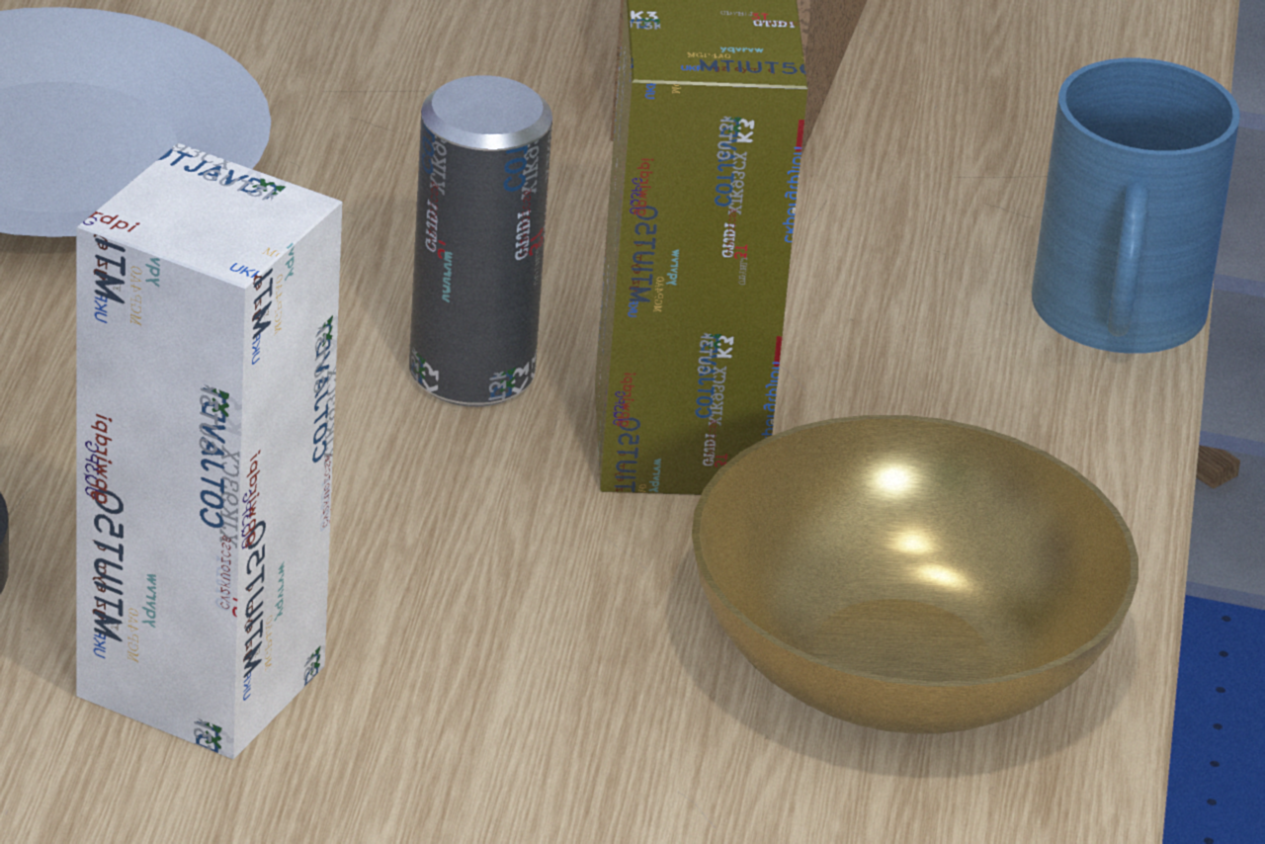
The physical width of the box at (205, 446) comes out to 0.10 m.
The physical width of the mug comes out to 0.08 m.
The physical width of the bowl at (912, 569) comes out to 0.17 m.
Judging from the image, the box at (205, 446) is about 0.23 m long.
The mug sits 2.03 m from the camera.
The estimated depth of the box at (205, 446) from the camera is 1.76 m.
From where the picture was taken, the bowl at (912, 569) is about 1.95 m away.
